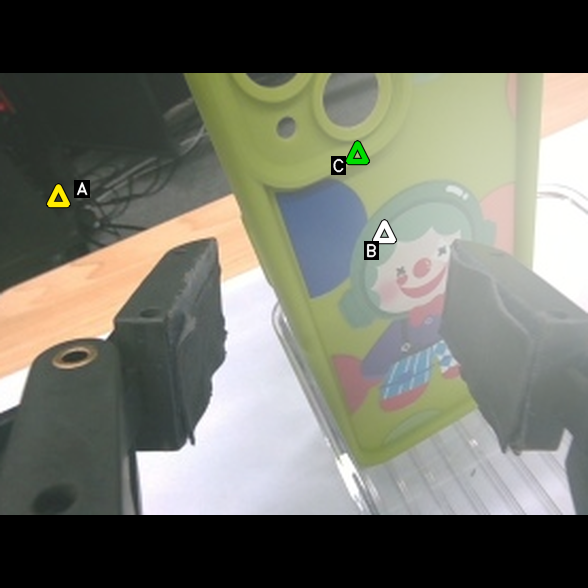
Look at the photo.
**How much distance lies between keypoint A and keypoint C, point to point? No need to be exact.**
1.51 metres

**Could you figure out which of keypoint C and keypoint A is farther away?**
Keypoint A

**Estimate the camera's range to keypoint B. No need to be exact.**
0.11 metres

